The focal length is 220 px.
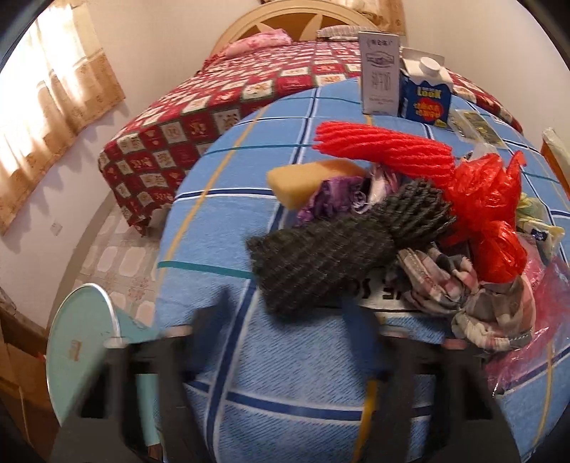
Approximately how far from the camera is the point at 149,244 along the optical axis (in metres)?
1.064

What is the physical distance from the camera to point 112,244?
3.765 feet

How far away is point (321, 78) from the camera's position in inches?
17.97

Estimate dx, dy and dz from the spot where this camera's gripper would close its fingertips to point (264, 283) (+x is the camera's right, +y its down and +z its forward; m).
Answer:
(-0.010, -0.010, -0.022)

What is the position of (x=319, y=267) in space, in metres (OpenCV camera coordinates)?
(0.016, 0.016, 0.104)

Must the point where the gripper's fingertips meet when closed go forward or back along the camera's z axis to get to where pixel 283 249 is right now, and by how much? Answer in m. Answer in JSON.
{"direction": "back", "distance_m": 0.021}

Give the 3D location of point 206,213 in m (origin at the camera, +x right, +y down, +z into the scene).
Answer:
(-0.069, -0.019, 0.185)

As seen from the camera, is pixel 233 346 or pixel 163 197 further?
pixel 163 197

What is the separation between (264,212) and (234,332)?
0.317ft

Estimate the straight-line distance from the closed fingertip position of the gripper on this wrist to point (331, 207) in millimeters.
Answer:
59

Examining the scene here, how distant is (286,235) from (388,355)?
0.075m

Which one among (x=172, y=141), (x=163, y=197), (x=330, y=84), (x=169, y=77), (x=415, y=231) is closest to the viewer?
(x=415, y=231)

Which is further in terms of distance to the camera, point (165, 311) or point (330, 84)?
point (330, 84)

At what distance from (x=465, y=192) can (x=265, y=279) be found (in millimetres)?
122

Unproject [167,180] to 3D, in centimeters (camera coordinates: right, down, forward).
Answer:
(-46.9, -21.5, 76.8)

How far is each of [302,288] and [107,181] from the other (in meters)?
1.123

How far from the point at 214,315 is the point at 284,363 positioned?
0.150ft

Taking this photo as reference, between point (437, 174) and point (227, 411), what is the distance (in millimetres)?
193

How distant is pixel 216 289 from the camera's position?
13.7cm

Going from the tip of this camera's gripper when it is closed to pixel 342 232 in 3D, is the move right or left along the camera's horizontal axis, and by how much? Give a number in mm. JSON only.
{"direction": "right", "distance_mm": 29}

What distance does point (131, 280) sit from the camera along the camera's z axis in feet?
3.090

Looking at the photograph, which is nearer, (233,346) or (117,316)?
(233,346)

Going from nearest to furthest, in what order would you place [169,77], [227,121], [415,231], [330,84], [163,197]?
[415,231] < [330,84] < [227,121] < [163,197] < [169,77]

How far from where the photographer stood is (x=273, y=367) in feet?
0.337

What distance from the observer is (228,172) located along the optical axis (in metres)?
0.218

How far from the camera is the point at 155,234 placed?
3.605 feet

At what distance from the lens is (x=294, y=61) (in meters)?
0.692
